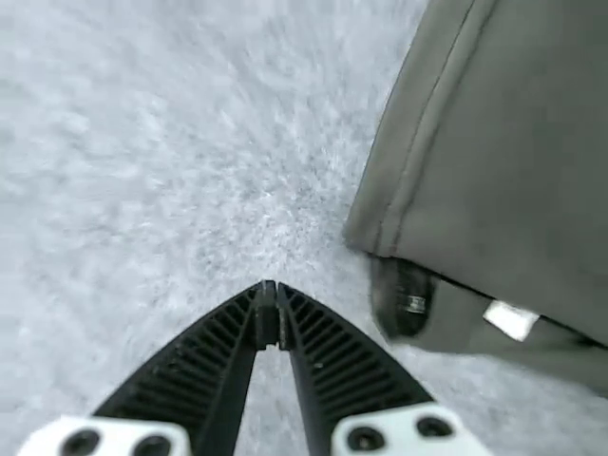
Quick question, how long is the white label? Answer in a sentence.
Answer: The overall length of the white label works out to 0.020 meters.
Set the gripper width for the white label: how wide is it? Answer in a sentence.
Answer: From the image, the width of the white label is estimated at 0.011 meters.
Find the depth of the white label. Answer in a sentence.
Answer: The estimated depth of the white label from the camera is 0.172 meters.
